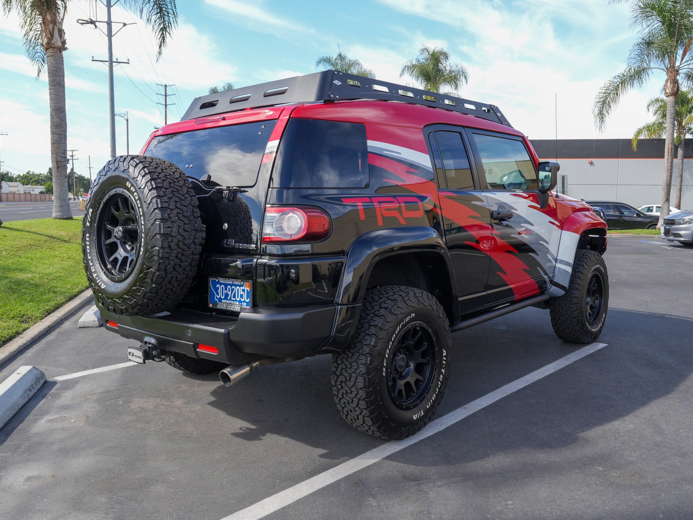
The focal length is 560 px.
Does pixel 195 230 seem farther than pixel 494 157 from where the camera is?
No

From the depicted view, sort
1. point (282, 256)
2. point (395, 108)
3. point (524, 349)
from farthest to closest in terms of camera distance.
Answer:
point (524, 349), point (395, 108), point (282, 256)

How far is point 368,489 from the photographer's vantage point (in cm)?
285

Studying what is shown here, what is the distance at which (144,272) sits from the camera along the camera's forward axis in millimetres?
2975

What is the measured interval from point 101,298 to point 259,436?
1.30 meters

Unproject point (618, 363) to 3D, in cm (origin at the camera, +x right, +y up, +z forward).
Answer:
(239, -91, 490)

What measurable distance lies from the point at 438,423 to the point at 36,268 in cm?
792

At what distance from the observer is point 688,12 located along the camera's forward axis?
2079cm

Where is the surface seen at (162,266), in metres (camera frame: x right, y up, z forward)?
(-0.97, -0.04, 2.95)

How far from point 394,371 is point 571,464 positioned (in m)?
1.11

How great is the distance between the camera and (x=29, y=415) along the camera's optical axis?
3849 millimetres

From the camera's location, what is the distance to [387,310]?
323 centimetres

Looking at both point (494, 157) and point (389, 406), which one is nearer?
point (389, 406)

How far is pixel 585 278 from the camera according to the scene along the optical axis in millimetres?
5241

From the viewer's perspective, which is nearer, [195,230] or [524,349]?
[195,230]

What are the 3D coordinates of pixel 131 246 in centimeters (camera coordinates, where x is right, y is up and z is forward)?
(-126, 8, 327)

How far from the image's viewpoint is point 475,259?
410cm

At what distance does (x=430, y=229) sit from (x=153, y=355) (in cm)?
186

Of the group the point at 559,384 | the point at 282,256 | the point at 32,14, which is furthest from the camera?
the point at 32,14

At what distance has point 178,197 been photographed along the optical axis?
3.01 metres

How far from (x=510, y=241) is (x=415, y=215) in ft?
4.40

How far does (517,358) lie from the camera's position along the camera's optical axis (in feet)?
16.7

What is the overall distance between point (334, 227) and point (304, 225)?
7.1 inches
